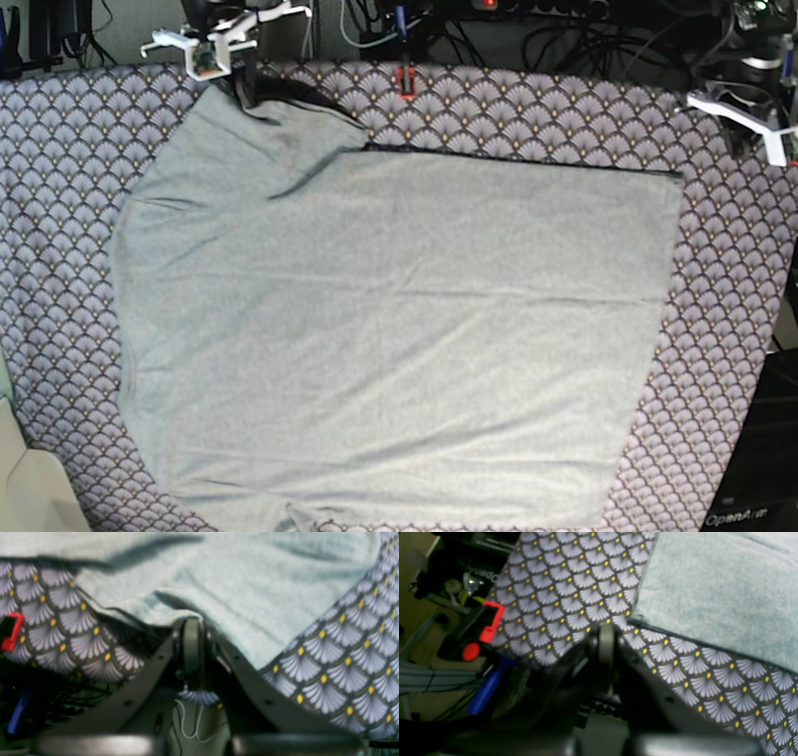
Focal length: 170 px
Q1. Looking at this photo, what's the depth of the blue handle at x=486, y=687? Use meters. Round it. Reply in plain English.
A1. The blue handle at x=486, y=687 sits about 0.27 m away.

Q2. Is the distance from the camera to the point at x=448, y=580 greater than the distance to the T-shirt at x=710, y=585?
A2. yes

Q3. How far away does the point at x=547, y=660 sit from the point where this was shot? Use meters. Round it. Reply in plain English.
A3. The point at x=547, y=660 sits about 0.22 m away.

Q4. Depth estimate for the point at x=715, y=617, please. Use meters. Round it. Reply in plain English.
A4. About 0.21 m.

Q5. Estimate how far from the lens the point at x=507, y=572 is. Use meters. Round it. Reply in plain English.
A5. Looks like 0.25 m.

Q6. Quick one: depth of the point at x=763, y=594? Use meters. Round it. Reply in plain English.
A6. Looks like 0.21 m.

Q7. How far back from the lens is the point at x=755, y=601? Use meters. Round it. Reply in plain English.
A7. Close to 0.21 m.

